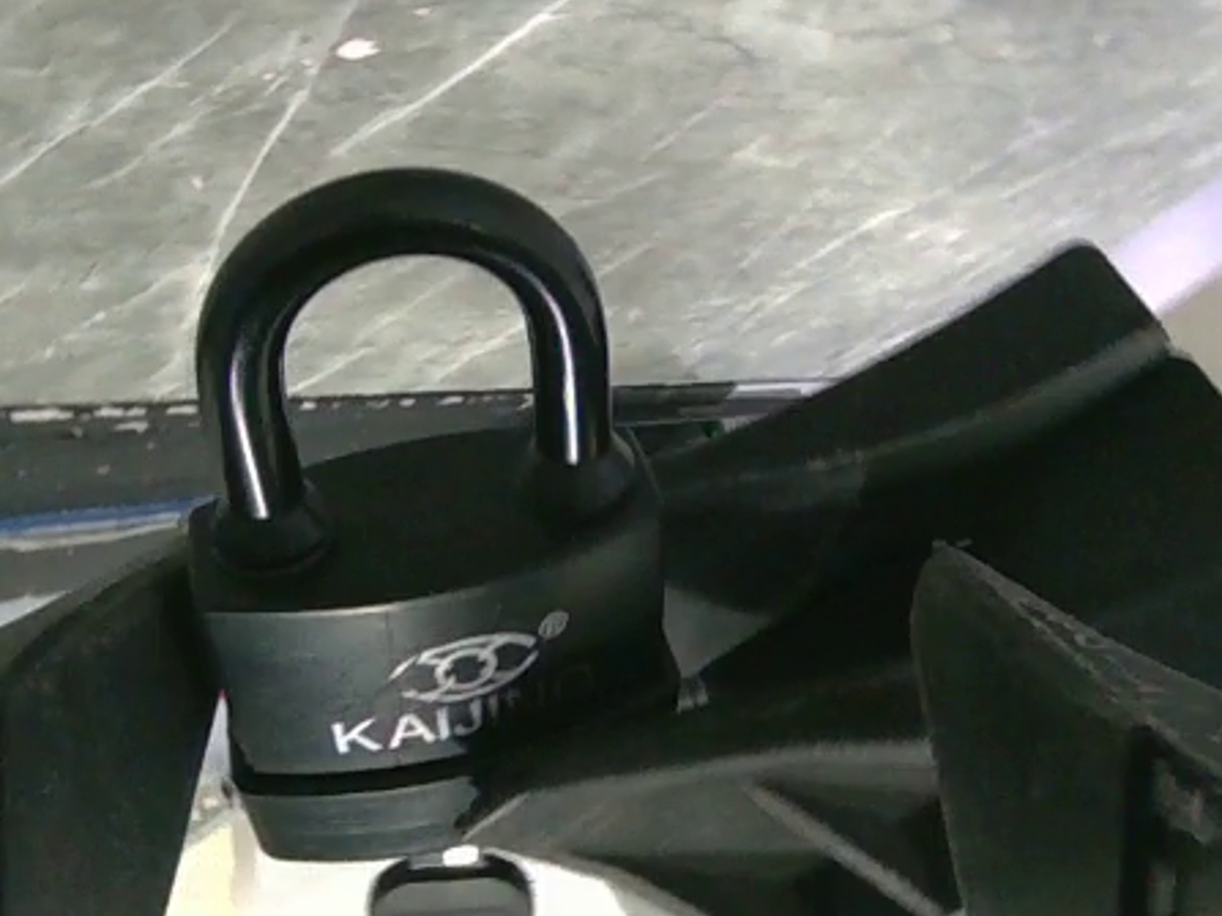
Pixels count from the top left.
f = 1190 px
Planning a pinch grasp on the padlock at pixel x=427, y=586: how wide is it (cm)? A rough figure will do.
Around 5 cm, I'd say.
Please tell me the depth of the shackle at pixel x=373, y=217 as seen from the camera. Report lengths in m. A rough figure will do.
Looks like 0.11 m.
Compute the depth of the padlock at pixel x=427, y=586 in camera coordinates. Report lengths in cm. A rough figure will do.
Roughly 13 cm from the viewpoint.
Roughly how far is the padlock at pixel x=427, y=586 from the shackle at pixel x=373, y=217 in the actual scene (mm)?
approx 40 mm
